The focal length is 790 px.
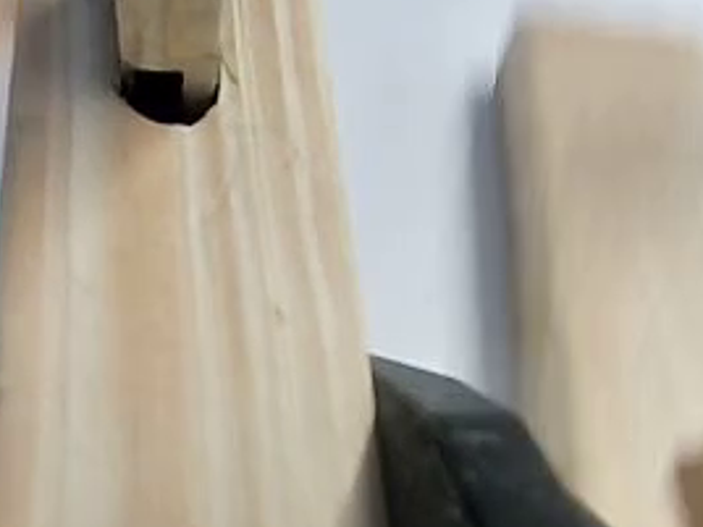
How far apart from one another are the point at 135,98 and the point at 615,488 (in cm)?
9.3

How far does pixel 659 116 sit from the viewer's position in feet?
0.581

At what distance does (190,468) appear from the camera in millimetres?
75

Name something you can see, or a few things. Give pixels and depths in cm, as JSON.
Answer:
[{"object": "wooden leg", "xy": [161, 284], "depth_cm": 8.4}]

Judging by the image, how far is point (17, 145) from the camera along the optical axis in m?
0.088

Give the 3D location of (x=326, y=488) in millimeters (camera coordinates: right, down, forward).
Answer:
(-2, 22, 77)

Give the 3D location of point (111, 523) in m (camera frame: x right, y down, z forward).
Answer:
(-0.022, 0.024, 0.071)

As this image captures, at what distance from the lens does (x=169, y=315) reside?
3.24 inches

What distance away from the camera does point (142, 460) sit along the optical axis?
75 mm

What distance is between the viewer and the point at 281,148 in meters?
0.096

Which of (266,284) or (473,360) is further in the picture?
(473,360)

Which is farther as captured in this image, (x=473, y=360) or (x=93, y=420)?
(x=473, y=360)

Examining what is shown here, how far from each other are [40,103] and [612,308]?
103 millimetres

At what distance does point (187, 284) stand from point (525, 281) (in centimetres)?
8.9

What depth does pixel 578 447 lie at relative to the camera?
0.435 ft

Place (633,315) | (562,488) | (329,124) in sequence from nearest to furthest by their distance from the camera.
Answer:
1. (562,488)
2. (329,124)
3. (633,315)

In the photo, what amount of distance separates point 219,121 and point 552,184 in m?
0.086

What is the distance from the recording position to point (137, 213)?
0.086 metres
